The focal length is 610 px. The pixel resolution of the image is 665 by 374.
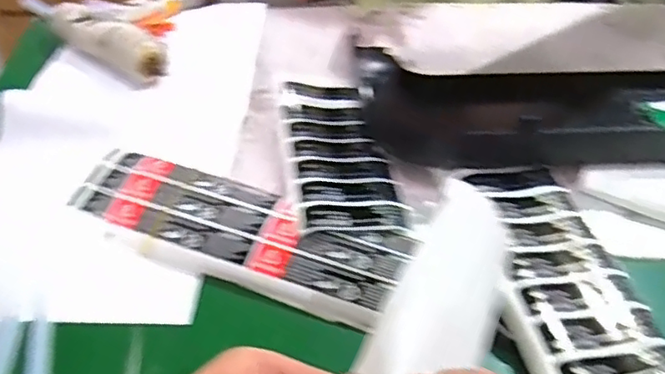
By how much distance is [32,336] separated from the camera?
403 millimetres

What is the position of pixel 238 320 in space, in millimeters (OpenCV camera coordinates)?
(-64, 91, 421)

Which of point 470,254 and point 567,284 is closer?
point 470,254

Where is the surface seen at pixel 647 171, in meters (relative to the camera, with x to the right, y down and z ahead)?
(0.264, -0.013, 0.509)

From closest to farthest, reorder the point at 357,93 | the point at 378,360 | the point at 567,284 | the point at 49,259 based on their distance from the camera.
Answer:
the point at 378,360 → the point at 567,284 → the point at 49,259 → the point at 357,93

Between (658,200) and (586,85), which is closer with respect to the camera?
(658,200)

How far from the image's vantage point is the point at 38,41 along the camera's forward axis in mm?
675

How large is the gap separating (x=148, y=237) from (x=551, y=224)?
302mm

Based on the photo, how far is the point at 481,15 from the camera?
72.5 cm

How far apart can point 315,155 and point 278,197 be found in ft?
0.190

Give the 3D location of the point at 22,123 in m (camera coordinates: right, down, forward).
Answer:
(-0.281, -0.058, 0.558)

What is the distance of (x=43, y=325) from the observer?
0.415 meters

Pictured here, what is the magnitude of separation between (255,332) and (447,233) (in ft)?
0.558

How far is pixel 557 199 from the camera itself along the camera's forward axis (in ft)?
1.574

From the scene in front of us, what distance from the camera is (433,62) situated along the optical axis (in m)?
0.650

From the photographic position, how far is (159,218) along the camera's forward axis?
18.23 inches

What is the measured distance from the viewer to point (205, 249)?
1.469 feet

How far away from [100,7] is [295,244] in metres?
0.435

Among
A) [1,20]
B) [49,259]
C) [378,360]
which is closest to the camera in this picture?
[378,360]

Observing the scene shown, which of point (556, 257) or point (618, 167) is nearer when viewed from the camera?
point (556, 257)

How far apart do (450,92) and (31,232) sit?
403mm

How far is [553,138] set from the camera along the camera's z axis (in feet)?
1.627

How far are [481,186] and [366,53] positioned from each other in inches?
8.20
